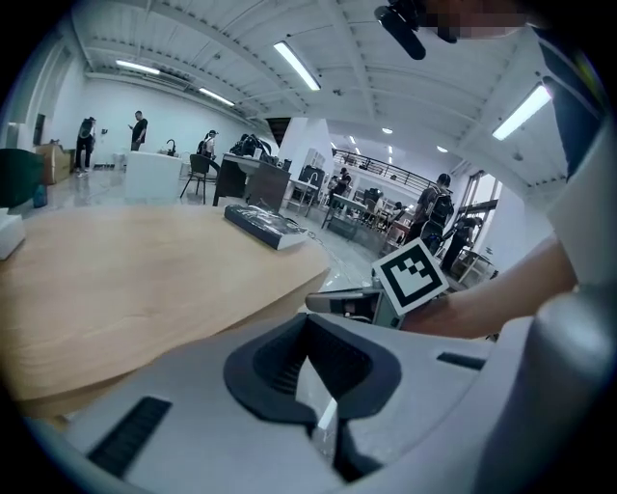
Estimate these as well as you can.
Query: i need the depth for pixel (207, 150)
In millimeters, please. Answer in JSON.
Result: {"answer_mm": 3253}
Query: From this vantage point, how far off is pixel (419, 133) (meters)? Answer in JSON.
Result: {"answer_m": 2.184}
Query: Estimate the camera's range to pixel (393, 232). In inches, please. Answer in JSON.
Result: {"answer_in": 111.2}
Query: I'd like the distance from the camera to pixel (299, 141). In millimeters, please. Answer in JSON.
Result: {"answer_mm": 3380}
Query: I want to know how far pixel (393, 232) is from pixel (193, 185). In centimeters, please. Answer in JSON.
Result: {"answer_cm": 451.1}
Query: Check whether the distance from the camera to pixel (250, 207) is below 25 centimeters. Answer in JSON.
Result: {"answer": false}
